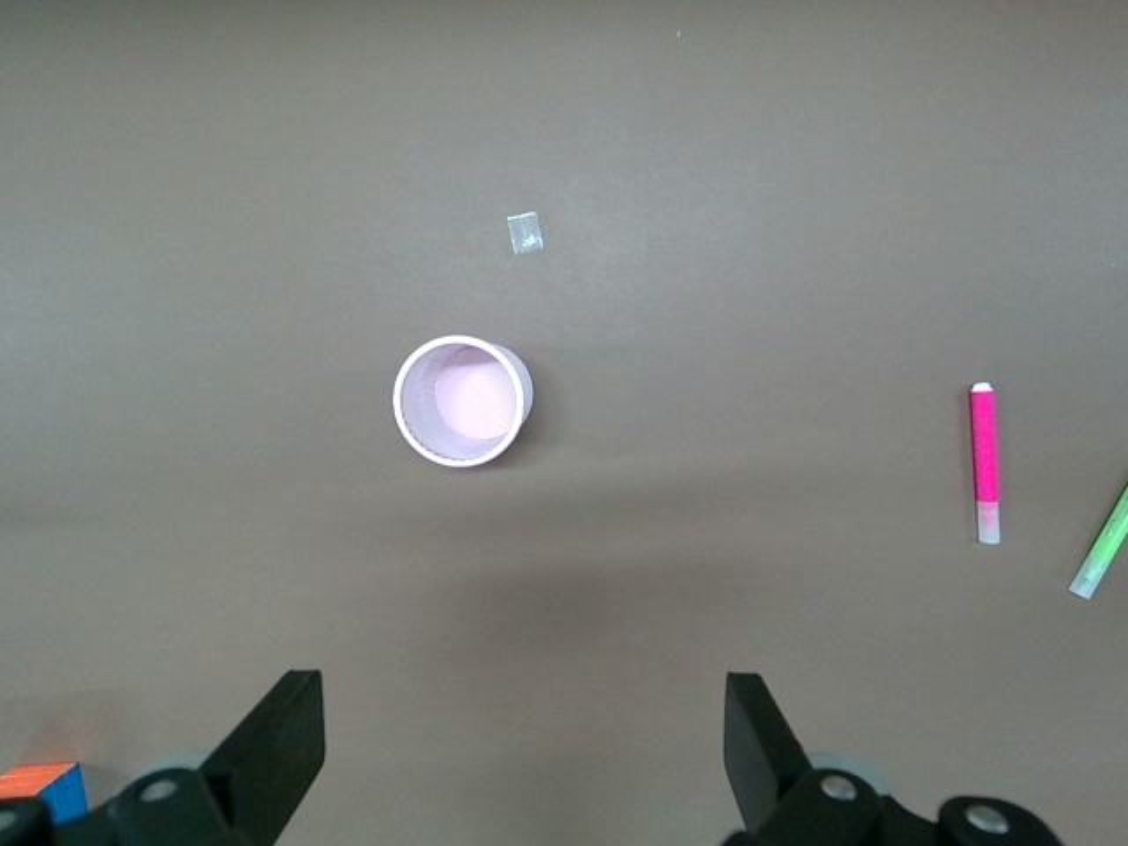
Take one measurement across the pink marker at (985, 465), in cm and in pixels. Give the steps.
True span ≈ 13.5 cm
Opposite edges: (981, 383), (990, 543)
Apparent span = √((990 - 981)² + (543 - 383)²) = 160 px
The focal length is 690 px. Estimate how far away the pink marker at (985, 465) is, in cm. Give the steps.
Distance from the camera = focal length · true span / apparent span = 690 · 13.5 / 160 = 58.2 cm
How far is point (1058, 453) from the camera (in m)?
0.550
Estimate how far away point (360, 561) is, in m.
0.584
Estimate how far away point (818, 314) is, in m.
0.537
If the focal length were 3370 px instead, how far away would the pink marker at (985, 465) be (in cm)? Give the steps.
Distance from the camera = focal length · true span / apparent span = 3370 · 13.5 / 160 = 284.3 cm
